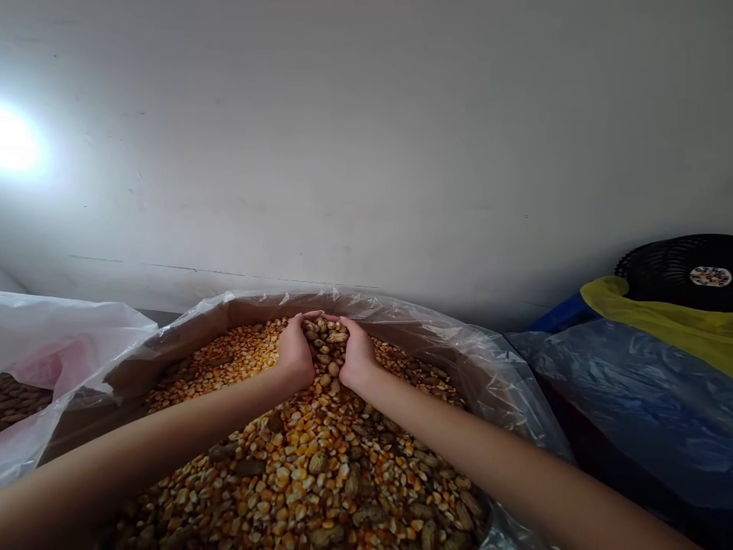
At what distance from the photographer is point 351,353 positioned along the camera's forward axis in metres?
0.295

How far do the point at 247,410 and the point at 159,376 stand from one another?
19.3 centimetres

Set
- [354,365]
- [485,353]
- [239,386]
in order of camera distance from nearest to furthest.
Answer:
[239,386] → [354,365] → [485,353]

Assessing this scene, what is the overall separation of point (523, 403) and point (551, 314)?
0.796ft

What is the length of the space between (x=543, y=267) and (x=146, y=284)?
2.512 feet

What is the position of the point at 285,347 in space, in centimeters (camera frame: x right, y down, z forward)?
(-9.9, 11.7, 27.8)

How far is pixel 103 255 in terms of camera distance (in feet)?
1.189

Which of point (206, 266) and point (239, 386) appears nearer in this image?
point (239, 386)

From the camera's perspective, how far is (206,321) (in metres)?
0.323

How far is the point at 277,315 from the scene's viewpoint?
423 millimetres

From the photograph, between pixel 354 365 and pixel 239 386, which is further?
pixel 354 365

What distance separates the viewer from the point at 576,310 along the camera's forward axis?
457 millimetres

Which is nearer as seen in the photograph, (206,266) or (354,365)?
(354,365)

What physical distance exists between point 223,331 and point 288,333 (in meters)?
0.175

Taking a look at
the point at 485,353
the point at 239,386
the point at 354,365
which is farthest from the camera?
the point at 485,353

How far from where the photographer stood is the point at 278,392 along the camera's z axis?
0.777ft

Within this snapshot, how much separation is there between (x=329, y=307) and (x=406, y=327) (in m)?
0.138

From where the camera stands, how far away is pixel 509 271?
0.485 meters

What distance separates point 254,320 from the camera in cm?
40.9

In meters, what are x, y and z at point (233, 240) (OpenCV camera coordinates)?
(-0.223, -0.078, 0.365)

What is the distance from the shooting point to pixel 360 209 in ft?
1.157

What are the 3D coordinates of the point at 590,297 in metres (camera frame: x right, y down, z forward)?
(0.272, 0.038, 0.373)

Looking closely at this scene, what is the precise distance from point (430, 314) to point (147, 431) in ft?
1.255
